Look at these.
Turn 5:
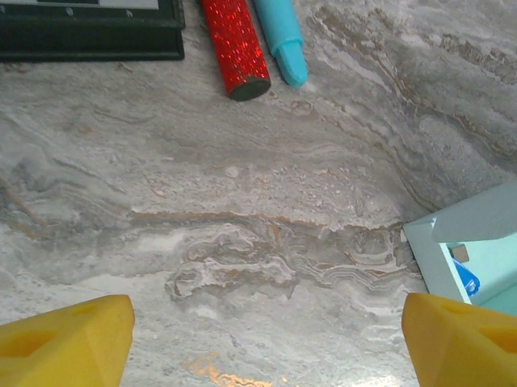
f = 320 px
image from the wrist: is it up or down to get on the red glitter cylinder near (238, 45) up
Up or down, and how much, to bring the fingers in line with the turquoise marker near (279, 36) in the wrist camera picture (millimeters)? 77 up
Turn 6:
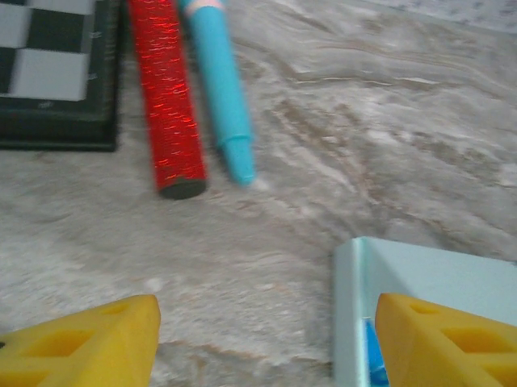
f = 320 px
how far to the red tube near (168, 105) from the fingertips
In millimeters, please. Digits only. 193
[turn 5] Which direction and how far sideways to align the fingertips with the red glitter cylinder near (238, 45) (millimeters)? 23 left
